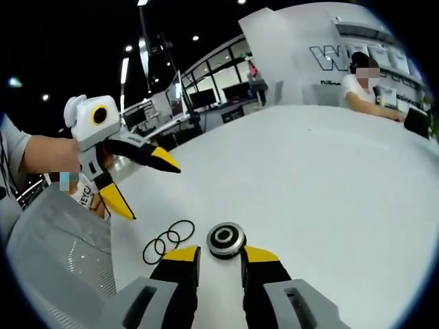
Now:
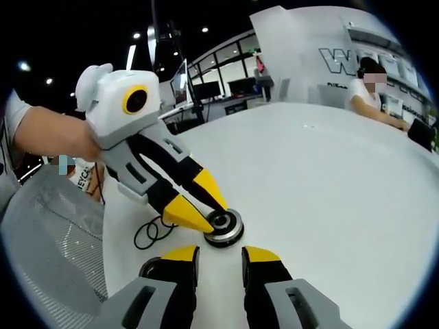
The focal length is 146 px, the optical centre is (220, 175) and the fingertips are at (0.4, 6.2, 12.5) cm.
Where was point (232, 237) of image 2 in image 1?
[234, 250]
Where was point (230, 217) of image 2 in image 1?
[233, 231]
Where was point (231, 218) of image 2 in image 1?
[233, 233]
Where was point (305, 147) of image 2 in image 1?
[302, 151]
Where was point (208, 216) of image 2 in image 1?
[212, 231]
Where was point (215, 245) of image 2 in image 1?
[218, 256]
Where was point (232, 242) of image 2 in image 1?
[235, 254]
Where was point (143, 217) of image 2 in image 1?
[149, 234]
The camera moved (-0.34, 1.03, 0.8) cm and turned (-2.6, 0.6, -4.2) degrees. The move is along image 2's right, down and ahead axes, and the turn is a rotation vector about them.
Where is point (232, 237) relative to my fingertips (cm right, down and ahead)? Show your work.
In image 1: (234, 250)
Lens distortion: small
With the camera's turn undone = (234, 250) rotated by (2.6, -0.6, 4.2) degrees = (227, 243)
Shift in y = 243 - 237 = 6 px, too small to triangulate
Depth by eye ~ 12.9 cm
Right of the camera ~ 1.1 cm
Down from the camera ~ 6.0 cm
From the fingertips = (right, down, depth) - fingertips = (1.1, 6.0, 12.9) - (0.4, 6.2, 12.5) = (0.7, -0.2, 0.4) cm
Is that point where the fingertips would close? yes
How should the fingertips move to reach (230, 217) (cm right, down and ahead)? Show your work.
In image 1: (233, 231)
Lens distortion: small
With the camera's turn undone = (233, 231) rotated by (2.6, -0.6, 4.2) degrees = (227, 224)
Shift in y = 224 - 217 = 7 px, too small to triangulate
Depth by eye ~ 14.2 cm
Right of the camera ~ 1.0 cm
Down from the camera ~ 4.3 cm
From the fingertips = (right, down, depth) - fingertips = (1.0, 4.3, 14.2) - (0.4, 6.2, 12.5) = (0.6, -1.9, 1.7) cm
Is that point where the fingertips would close? no
